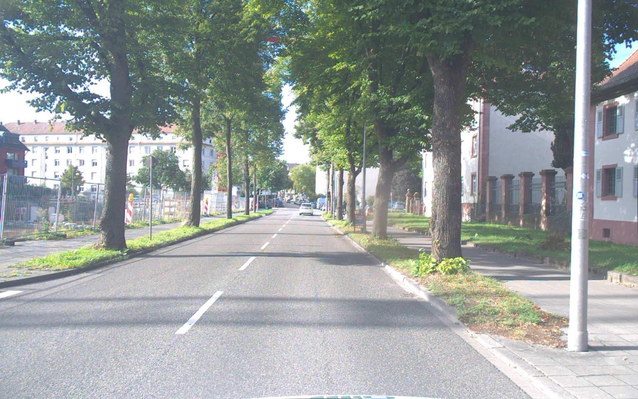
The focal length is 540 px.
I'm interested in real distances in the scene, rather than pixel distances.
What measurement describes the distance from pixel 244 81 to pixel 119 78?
12077mm

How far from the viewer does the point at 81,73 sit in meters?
16.9

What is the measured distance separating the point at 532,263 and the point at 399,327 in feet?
29.4

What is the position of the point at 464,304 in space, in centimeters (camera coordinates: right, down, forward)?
(207, 152, 792)

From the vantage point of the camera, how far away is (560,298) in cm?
883

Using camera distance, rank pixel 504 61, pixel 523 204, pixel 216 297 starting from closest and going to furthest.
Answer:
pixel 216 297, pixel 504 61, pixel 523 204

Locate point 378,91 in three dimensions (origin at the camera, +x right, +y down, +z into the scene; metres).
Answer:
(2.07, -3.80, 20.41)

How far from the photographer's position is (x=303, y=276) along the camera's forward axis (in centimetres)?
1153

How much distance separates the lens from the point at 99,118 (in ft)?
47.4

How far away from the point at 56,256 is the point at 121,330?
839 cm

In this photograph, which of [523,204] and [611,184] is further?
[523,204]

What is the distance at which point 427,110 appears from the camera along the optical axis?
1907 cm

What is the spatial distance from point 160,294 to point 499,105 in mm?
18088

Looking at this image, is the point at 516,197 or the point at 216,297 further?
the point at 516,197

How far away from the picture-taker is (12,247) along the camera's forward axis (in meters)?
15.8

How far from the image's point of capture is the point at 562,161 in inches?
1247

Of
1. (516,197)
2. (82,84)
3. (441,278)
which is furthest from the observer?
(516,197)

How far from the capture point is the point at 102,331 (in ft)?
21.0

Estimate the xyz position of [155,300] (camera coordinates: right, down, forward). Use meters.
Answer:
(-2.69, 1.58, 8.51)

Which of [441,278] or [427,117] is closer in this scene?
[441,278]

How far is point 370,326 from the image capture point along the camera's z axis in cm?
696

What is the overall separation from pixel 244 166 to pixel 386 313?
44104 millimetres

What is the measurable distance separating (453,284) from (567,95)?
1093 centimetres
